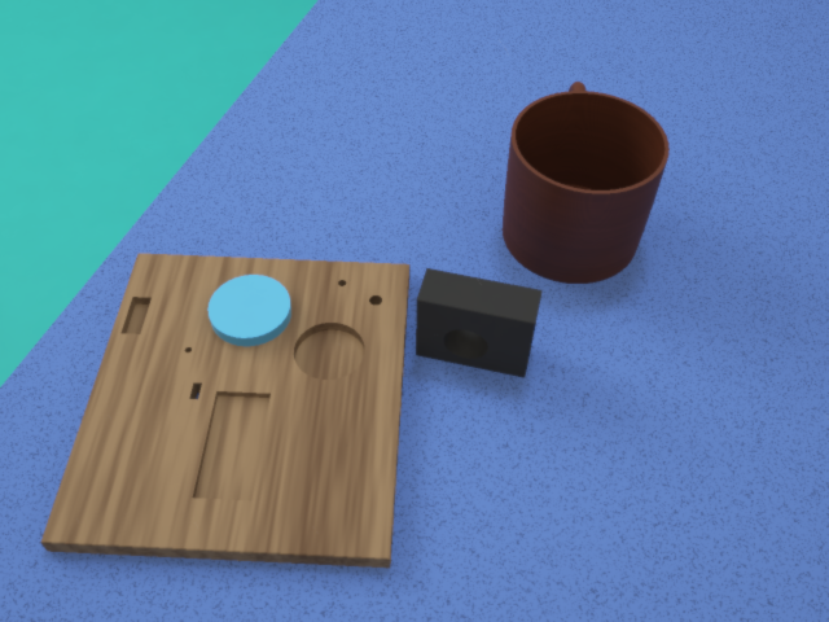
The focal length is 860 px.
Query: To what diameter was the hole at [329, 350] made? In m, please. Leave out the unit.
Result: 0.043
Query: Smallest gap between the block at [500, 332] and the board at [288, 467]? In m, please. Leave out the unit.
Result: 0.007
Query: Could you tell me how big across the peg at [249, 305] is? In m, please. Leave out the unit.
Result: 0.051
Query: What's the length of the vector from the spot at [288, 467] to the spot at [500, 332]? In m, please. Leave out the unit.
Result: 0.142
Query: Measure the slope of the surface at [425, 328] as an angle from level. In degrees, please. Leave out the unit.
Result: 90
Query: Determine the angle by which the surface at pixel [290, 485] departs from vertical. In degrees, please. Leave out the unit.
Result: 90
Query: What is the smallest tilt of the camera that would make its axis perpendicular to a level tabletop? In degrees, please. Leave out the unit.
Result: 39
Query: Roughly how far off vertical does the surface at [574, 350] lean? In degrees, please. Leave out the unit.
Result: 90
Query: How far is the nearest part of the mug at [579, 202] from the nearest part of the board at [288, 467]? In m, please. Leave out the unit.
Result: 0.071
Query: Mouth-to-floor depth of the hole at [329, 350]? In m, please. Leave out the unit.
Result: 0.008
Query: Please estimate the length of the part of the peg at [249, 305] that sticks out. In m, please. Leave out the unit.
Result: 0.009
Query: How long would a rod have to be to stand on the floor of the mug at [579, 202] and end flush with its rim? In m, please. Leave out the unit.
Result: 0.079
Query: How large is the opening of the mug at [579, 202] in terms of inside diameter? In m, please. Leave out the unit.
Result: 0.093
